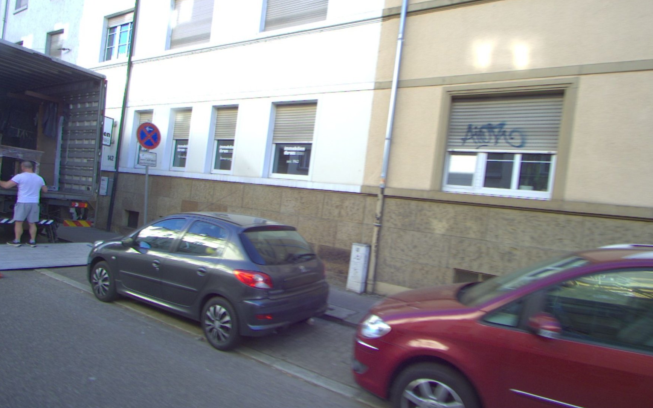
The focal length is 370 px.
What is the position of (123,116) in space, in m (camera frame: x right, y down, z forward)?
(-6.54, -2.71, 12.22)

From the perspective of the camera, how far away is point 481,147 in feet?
21.8

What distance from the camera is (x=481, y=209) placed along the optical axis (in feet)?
20.8

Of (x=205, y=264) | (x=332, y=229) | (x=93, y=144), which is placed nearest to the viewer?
(x=205, y=264)

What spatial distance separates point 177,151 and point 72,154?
102 inches

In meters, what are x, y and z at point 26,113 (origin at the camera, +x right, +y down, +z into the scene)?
(-8.27, -2.40, 10.49)

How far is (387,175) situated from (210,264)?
4.20m

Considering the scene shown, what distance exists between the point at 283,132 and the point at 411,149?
11.0 feet

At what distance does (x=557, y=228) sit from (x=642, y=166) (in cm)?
136

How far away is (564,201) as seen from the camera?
5.71 metres

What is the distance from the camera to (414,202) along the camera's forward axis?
697 centimetres

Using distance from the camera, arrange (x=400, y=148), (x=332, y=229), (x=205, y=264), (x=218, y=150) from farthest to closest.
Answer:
(x=218, y=150), (x=332, y=229), (x=400, y=148), (x=205, y=264)

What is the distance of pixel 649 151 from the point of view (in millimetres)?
5326

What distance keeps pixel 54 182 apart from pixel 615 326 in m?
11.4

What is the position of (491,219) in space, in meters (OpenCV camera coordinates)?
(2.80, 0.26, 6.27)

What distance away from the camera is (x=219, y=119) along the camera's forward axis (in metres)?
10.3

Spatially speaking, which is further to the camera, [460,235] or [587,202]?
[460,235]

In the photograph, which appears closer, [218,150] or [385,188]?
[385,188]

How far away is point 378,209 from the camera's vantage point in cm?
720

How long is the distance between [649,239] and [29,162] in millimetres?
11234

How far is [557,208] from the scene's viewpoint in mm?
5690

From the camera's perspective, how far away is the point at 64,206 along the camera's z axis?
8592 mm

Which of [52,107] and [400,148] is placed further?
[52,107]
